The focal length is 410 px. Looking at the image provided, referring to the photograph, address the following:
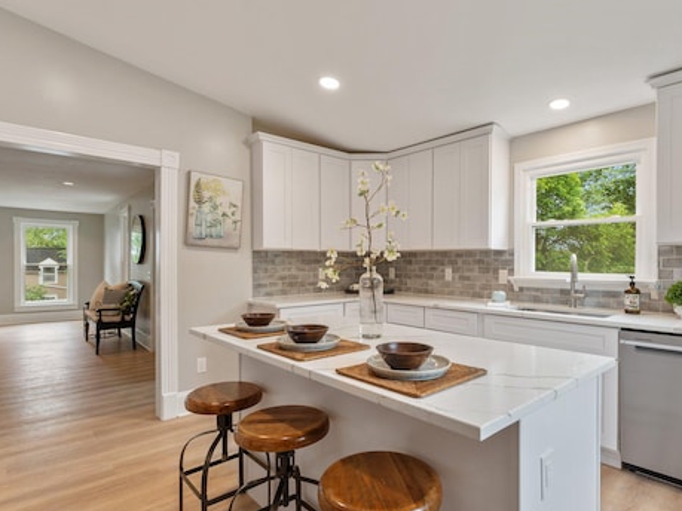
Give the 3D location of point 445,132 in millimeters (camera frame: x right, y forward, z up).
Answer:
(966, 3735, 1117)

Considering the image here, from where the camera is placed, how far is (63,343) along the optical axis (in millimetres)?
6657

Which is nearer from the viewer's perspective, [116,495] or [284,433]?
[284,433]

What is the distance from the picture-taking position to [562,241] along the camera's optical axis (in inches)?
130

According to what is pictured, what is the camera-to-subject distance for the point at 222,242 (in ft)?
12.4

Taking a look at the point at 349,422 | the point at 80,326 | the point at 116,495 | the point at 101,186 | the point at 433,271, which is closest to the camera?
the point at 349,422

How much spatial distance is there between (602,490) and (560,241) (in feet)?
6.26

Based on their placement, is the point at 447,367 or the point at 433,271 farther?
the point at 433,271

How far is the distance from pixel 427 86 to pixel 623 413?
2.54 m

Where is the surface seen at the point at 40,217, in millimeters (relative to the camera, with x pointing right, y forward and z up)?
(-6328, 9391, 782)

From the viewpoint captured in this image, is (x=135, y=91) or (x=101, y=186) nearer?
(x=135, y=91)

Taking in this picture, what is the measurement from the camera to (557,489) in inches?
47.6

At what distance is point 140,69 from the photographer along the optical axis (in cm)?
348

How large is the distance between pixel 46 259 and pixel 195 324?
7775 mm

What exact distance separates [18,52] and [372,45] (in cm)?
238

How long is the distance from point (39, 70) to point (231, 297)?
2.13 metres

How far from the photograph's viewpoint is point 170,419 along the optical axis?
3.42 metres

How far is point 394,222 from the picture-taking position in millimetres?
4149

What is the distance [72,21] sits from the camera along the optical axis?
300 centimetres

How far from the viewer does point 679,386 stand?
2058mm

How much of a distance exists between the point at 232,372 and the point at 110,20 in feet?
9.32

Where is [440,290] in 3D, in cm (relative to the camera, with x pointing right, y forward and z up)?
(106, 423, -37)

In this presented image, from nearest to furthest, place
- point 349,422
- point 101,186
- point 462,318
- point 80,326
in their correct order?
point 349,422, point 462,318, point 101,186, point 80,326
